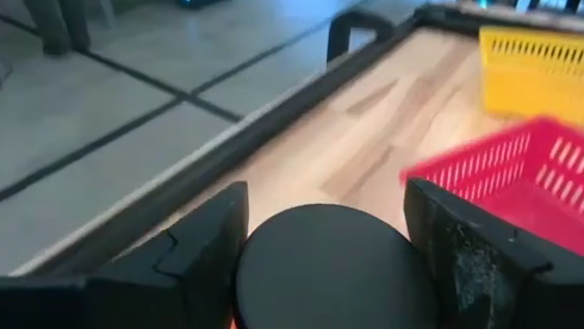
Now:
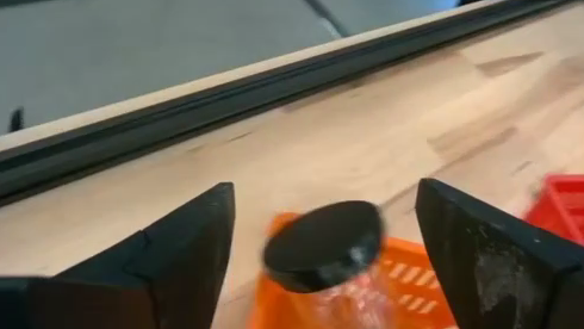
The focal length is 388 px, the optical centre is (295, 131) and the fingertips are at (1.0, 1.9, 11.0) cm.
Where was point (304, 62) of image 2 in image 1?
[202, 159]
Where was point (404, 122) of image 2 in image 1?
[294, 179]
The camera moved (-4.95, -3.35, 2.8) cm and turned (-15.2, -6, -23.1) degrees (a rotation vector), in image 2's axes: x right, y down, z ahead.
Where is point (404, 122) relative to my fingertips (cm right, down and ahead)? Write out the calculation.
In image 1: (294, 179)
Lens distortion: small
Corrected for the turn = (294, 179) rotated by (15.2, 6, 23.1) degrees = (336, 82)
Shift in x = 336 - 404 = -68 px
Pixels from centre = 336 - 295 = 41 px
Depth = (focal length × move right - pixels from centre × move ahead) / shift = (388 × (-4.95) - 41 × 2.8) / (-68) = (-1920.6 - 114.8) / (-68) = -2035.4 / (-68) = 29.9 cm
Right of the camera = (x - centre x) × depth / focal length = (404 - 295) × 29.9 / 388 = 8.4 cm
Down from the camera = (y - centre y) × depth / focal length = (122 - 131) × 29.9 / 388 = -0.7 cm
Offset = (right, down, depth) - fingertips = (8.4, -0.7, 29.9) - (1.0, 1.9, 11.0) = (7.4, -2.6, 18.9) cm
If I closed now, would that point be between the fingertips? no
